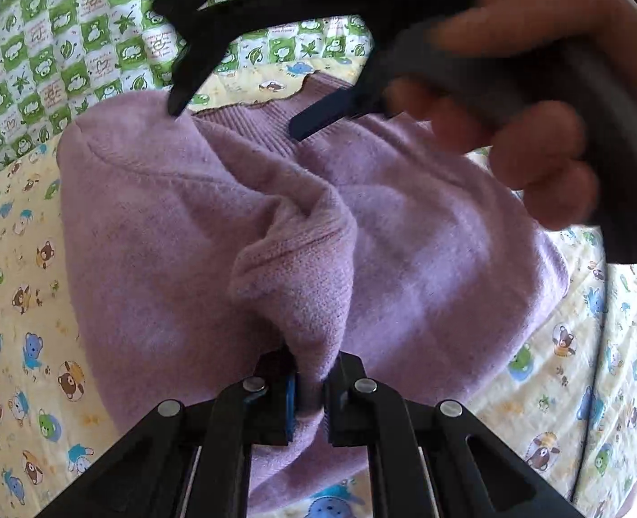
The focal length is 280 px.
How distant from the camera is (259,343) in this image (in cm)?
11.3

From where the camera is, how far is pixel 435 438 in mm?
60

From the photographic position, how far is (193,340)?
11.3 cm

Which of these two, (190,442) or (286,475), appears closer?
(190,442)

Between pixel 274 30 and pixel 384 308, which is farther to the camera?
pixel 274 30

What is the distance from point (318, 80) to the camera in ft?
0.892

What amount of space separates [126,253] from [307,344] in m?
0.114

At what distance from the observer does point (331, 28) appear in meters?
0.312

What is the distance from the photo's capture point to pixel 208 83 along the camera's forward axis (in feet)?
0.941

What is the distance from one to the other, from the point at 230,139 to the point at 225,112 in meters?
0.056

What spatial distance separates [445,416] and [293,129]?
0.655ft

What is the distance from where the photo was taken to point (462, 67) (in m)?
0.065

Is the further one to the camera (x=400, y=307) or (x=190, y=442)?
(x=400, y=307)

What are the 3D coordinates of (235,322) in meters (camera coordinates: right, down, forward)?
(-0.037, 0.028, 0.117)

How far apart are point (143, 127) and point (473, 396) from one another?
321 mm

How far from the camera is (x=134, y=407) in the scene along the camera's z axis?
0.321ft

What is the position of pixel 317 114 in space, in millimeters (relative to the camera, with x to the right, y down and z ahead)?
(0, -104, 182)

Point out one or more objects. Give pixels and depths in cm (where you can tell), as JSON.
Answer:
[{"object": "yellow cartoon-print sheet", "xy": [13, 273]}, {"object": "purple sweater", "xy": [180, 246], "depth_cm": 13.5}]
